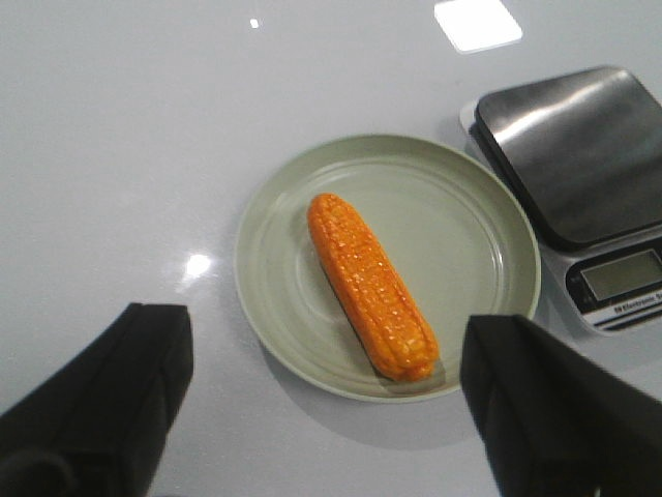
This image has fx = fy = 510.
If the robot picked up the scale near (573, 140), which horizontal direction would it need to carry it to reach the plate near (453, 232)?
left
Looking through the camera, how would the plate near (453, 232) have to move, left/right, up/down and forward/back, to end up at the corn near (398, 341)?
left by 0.05 m, down by 0.06 m and back by 0.08 m
Hey, can you tell me if the corn near (398, 341) is narrower than 0.017 m?
no
Take the corn near (398, 341) as the reference point: in the frame, is the scale near (573, 140) up or down from it?
up
